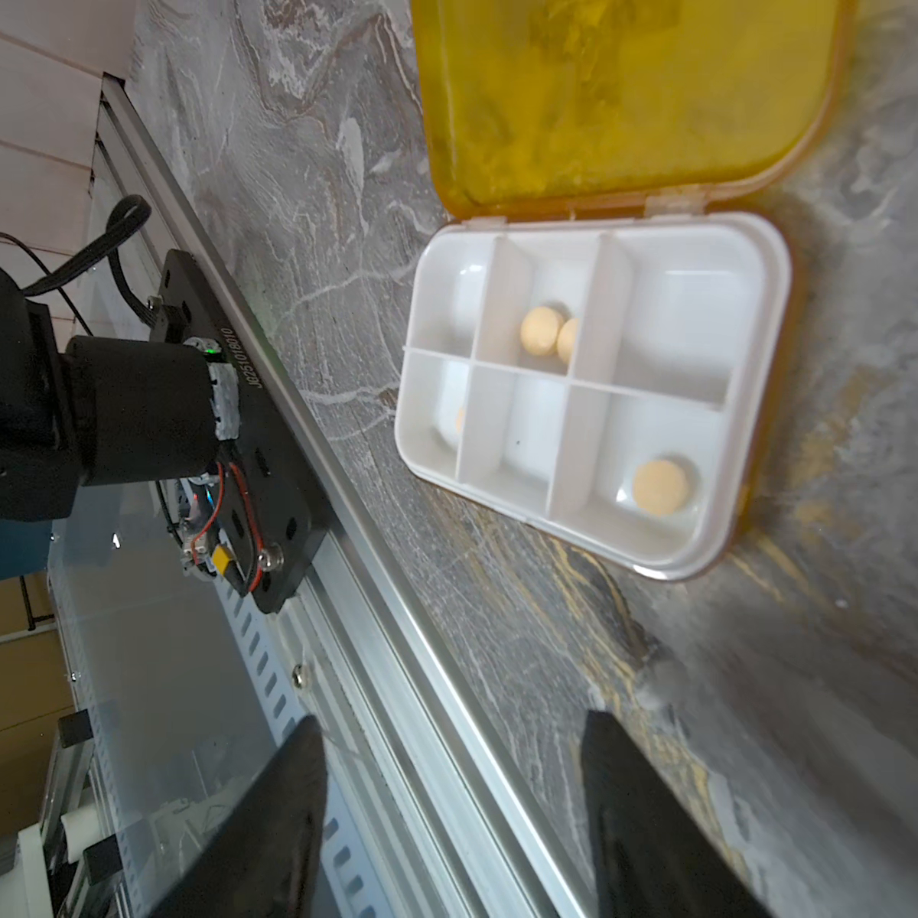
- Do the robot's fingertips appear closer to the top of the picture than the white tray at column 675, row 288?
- No.
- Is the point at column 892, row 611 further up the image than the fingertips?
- Yes.
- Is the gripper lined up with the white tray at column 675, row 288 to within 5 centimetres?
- No.
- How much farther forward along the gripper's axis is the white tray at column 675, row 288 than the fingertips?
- 4.1 centimetres.
